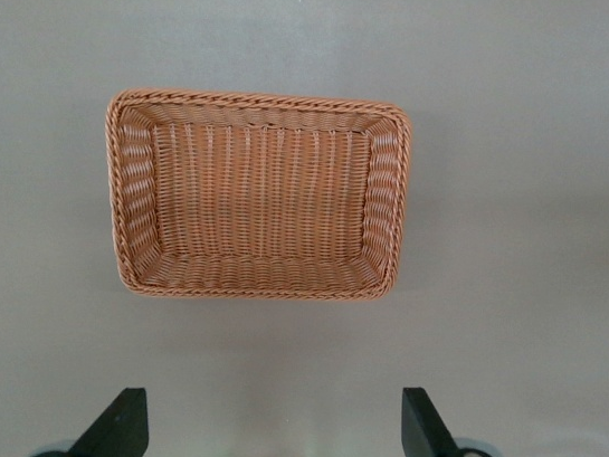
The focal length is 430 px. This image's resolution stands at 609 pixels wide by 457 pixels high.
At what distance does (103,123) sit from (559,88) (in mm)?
583

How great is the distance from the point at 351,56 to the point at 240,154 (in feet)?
0.598

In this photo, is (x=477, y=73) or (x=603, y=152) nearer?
(x=477, y=73)

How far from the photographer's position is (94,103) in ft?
1.717

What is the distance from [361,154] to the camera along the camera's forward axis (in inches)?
22.10

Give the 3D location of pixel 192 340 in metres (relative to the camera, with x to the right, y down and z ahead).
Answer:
(-0.160, 0.160, 0.615)

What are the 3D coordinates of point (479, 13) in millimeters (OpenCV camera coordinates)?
(216, -264, 532)

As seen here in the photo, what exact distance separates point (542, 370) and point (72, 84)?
782 millimetres

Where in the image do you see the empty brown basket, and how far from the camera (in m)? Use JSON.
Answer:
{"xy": [121, 207], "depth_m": 0.499}

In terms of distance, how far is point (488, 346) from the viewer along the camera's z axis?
65.8cm

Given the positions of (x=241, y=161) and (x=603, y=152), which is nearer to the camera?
(x=241, y=161)

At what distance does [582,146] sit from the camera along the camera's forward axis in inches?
23.10

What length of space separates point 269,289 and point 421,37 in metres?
0.364

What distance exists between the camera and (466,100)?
1.831 feet

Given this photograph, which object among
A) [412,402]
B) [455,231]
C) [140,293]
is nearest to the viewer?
[412,402]

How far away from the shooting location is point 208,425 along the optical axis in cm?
65.4

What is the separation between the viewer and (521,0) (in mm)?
532

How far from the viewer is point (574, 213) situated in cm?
61.2
